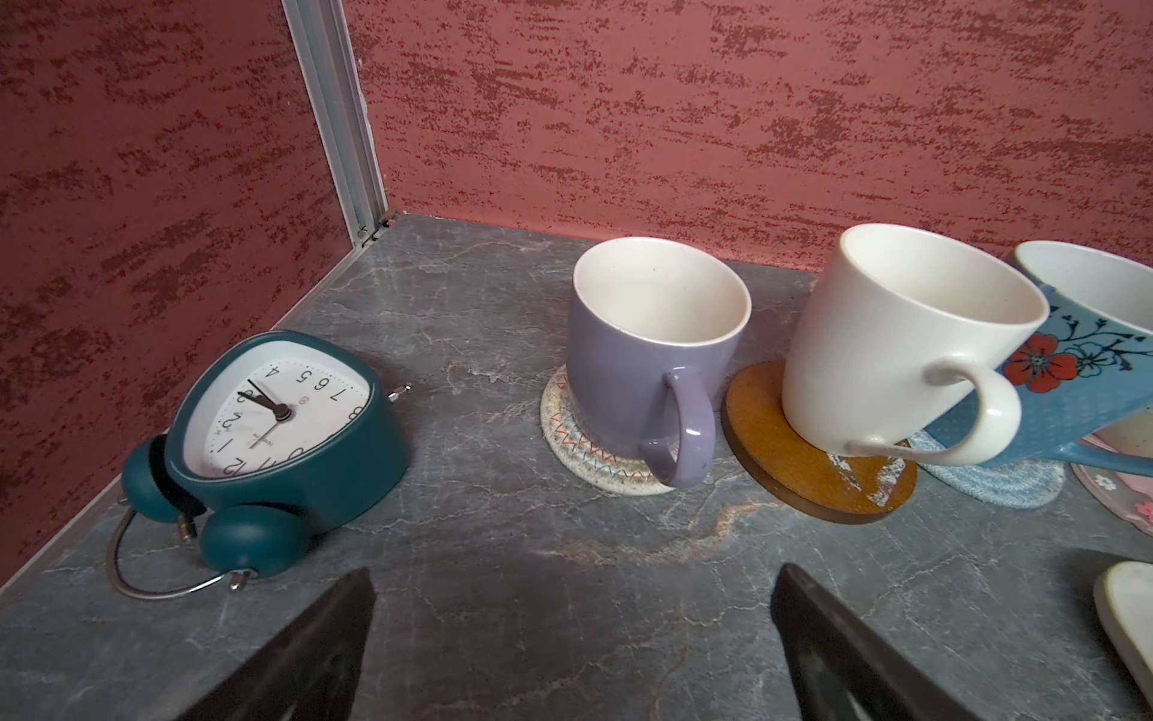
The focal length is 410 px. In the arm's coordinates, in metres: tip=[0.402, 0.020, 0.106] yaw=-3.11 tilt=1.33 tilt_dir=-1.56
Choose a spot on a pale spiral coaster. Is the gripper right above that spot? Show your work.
Pale spiral coaster: at (622, 476)
Going straight down, the gripper lands at: (553, 695)
Gap right in the image ~ 0.035 m
Gap up in the image ~ 0.088 m
Image right, in the arm's axes = (cos(yaw), sin(yaw)) = (cos(-3.11), sin(-3.11)) = (-1.000, -0.032)
Image up, in the arm's axes = (-sin(yaw), cos(yaw)) = (0.032, -1.000)
Move = gap right * image right + gap up * image up = 0.035 * (-1.000, -0.032) + 0.088 * (0.032, -1.000) = (-0.032, -0.089) m
Goal = tip + move = (0.402, 0.020) + (-0.032, -0.089) = (0.370, -0.069) m
Length of the move = sqrt((-0.032)**2 + (-0.089)**2) = 0.095 m
Lined up (within 0.02 m)? 0.095 >= 0.02, so no
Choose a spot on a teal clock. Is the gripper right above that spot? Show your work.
Teal clock: at (278, 434)
Going straight down, the gripper lands at: (553, 695)
Gap right in the image ~ -0.128 m
Gap up in the image ~ 0.077 m
Image right, in the arm's axes = (cos(yaw), sin(yaw)) = (cos(-3.11), sin(-3.11)) = (-1.000, -0.032)
Image up, in the arm's axes = (-sin(yaw), cos(yaw)) = (0.032, -1.000)
Move = gap right * image right + gap up * image up = -0.128 * (-1.000, -0.032) + 0.077 * (0.032, -1.000) = (0.130, -0.073) m
Goal = tip + move = (0.402, 0.020) + (0.130, -0.073) = (0.532, -0.053) m
Length of the move = sqrt(0.130**2 + (-0.073)**2) = 0.149 m
Lined up (within 0.02 m)? 0.149 >= 0.02, so no
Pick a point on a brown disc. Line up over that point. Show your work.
Brown disc: at (838, 489)
Going straight down, the gripper lands at: (553, 695)
Gap right in the image ~ 0.152 m
Gap up in the image ~ 0.083 m
Image right, in the arm's axes = (cos(yaw), sin(yaw)) = (cos(-3.11), sin(-3.11)) = (-1.000, -0.032)
Image up, in the arm's axes = (-sin(yaw), cos(yaw)) = (0.032, -1.000)
Move = gap right * image right + gap up * image up = 0.152 * (-1.000, -0.032) + 0.083 * (0.032, -1.000) = (-0.149, -0.088) m
Goal = tip + move = (0.402, 0.020) + (-0.149, -0.088) = (0.253, -0.068) m
Length of the move = sqrt((-0.149)**2 + (-0.088)**2) = 0.173 m
Lined up already (within 0.02 m)? 0.173 >= 0.02, so no
